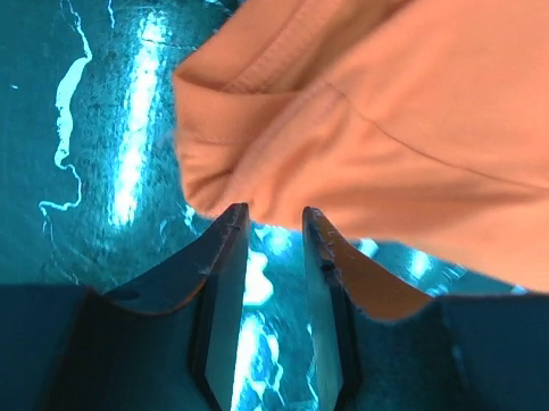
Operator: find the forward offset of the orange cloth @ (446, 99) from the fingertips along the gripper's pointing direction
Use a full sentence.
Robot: Projected onto the approach axis, the distance from the fingertips to the orange cloth @ (446, 99) comes to 50 mm.
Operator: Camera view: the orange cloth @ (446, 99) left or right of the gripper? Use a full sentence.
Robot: Horizontally, the orange cloth @ (446, 99) is offset from the gripper to the right.
